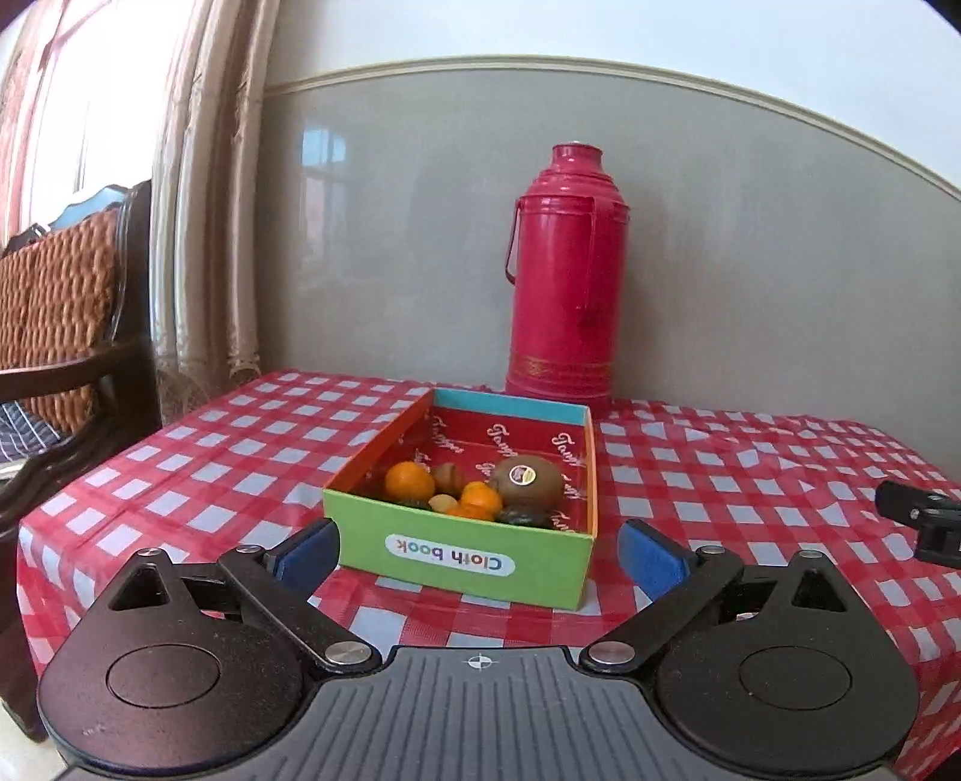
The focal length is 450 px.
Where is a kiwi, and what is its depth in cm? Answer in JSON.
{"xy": [528, 481], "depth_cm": 33.4}
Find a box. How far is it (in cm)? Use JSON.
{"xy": [472, 429], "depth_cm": 48.0}
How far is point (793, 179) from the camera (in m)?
0.534
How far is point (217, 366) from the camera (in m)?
0.691
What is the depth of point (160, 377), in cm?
64.1
